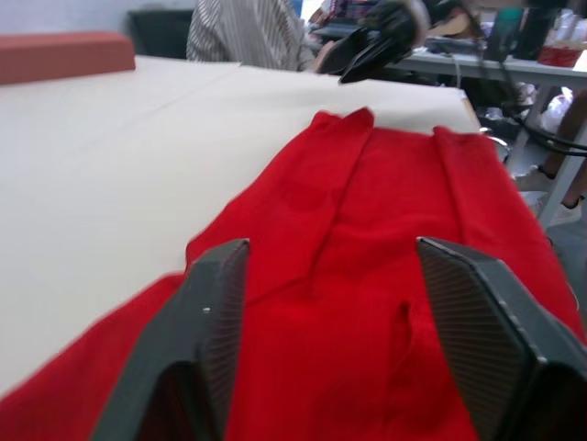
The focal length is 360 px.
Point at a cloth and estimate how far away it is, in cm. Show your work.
Location: (253, 32)
Opposite edges: (190, 25), (305, 37)
Size in the image = sqrt((305 - 190)^2 + (37 - 25)^2) = 116 px
Physical size: about 29.7 cm
Depth = focal length * physical size / size in the image = 360 * 29.7 / 116 = 92.2 cm
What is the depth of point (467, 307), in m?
0.072
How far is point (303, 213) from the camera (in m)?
0.257
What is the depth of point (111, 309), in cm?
18.2
